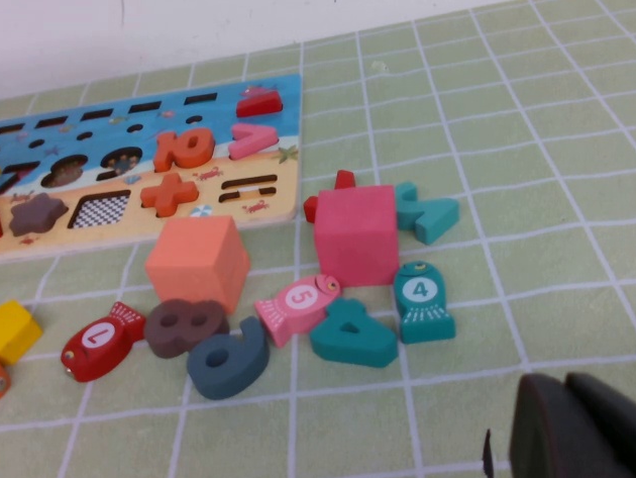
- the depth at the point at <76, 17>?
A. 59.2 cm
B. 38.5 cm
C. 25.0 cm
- A
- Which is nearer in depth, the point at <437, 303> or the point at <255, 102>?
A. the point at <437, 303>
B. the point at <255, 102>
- A
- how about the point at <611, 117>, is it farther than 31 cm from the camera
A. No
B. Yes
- B
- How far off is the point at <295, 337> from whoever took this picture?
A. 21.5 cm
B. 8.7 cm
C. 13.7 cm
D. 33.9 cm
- D
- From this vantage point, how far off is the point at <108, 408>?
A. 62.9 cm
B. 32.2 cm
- B
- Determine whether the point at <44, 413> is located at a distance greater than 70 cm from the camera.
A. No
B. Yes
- A
